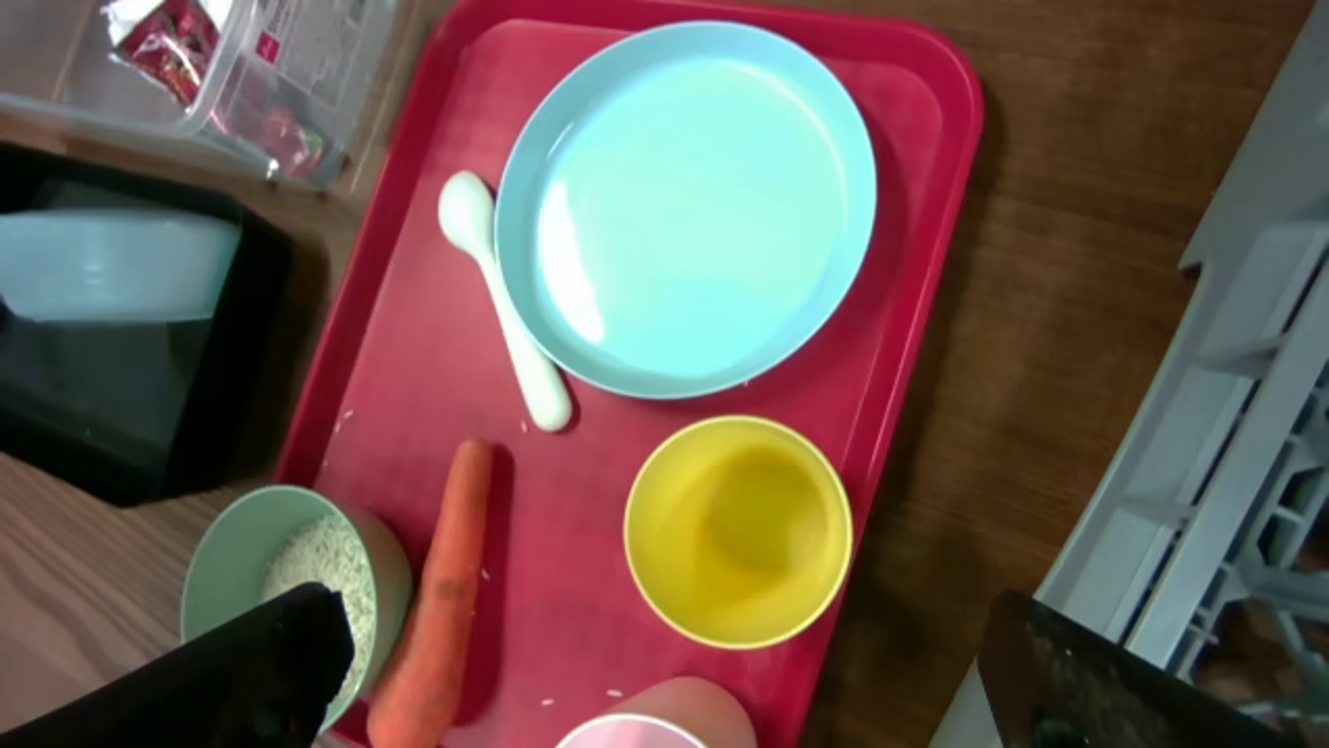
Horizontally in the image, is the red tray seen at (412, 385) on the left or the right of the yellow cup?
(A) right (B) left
(B) left

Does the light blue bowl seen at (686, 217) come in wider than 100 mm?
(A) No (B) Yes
(B) Yes

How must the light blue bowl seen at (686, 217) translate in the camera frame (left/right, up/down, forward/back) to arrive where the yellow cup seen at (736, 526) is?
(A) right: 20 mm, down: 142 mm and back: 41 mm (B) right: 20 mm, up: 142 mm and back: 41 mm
(A) right: 20 mm, down: 142 mm and back: 41 mm

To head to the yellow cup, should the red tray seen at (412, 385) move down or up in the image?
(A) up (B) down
(B) down

